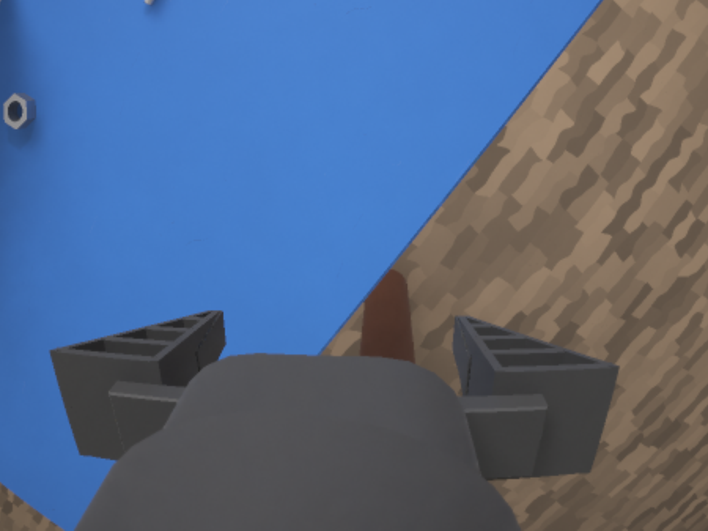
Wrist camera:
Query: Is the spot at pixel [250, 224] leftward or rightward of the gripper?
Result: Left.
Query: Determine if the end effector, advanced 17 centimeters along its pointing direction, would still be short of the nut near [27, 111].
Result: Nope.
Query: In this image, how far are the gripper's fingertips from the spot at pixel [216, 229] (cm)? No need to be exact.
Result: 15 centimeters.
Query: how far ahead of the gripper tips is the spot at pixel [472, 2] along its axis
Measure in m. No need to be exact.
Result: 0.13 meters.
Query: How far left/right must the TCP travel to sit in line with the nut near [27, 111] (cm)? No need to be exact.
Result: 20 centimeters left.
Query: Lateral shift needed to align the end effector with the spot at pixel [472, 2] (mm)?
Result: 63 millimeters right.
